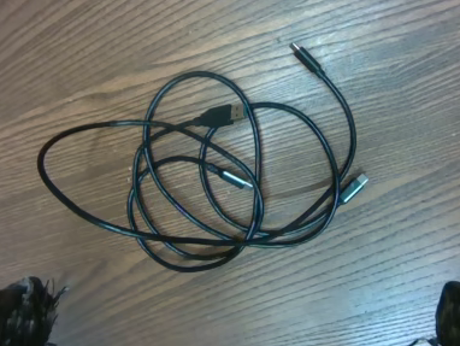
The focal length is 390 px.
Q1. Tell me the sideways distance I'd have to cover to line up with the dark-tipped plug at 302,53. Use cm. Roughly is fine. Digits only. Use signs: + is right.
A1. 4

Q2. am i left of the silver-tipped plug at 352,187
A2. yes

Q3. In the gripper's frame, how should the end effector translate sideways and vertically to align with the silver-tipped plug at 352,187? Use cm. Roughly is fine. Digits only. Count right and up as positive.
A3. [9, -9]

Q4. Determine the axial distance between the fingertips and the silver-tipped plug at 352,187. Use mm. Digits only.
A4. 219

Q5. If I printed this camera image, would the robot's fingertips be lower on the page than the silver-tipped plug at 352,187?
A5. yes

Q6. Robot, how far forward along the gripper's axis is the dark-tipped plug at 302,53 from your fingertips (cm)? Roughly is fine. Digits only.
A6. 25

